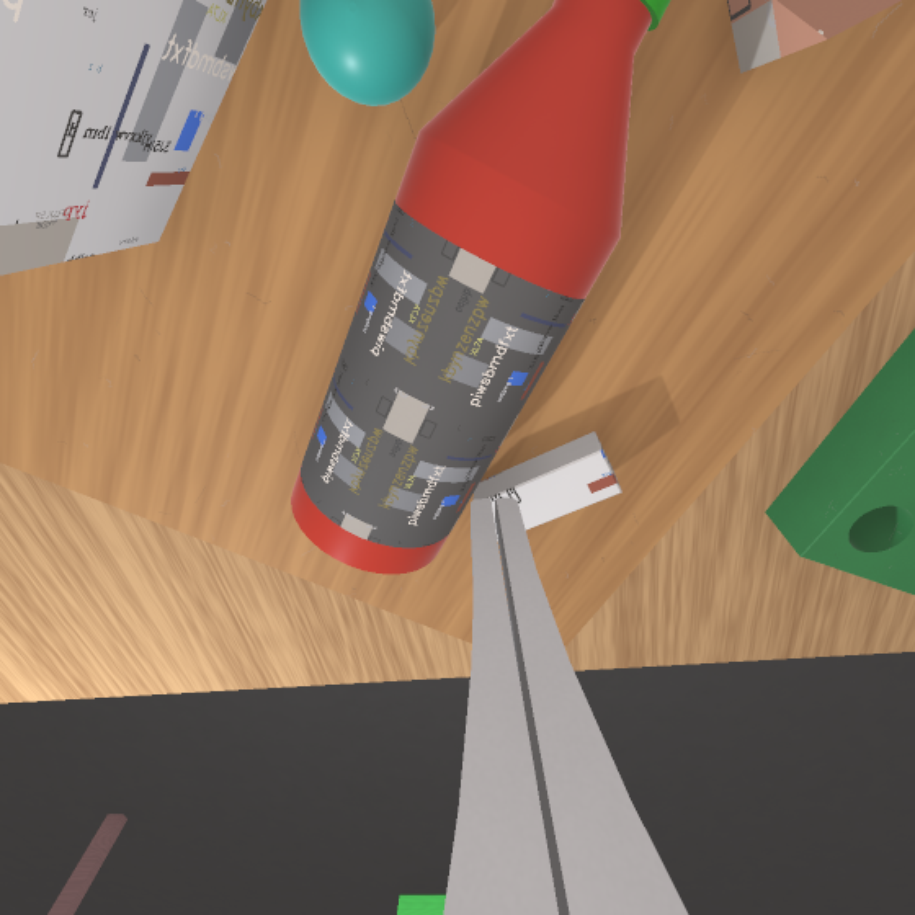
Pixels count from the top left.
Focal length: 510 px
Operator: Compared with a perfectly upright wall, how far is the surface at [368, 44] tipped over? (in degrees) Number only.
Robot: 66
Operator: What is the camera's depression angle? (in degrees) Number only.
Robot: 60
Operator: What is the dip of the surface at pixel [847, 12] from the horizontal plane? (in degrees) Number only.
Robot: 58
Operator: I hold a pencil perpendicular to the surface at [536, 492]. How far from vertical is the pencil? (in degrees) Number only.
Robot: 0
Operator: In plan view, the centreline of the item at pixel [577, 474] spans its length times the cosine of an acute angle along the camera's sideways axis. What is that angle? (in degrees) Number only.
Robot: 29
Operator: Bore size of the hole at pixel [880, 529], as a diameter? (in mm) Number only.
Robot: 24
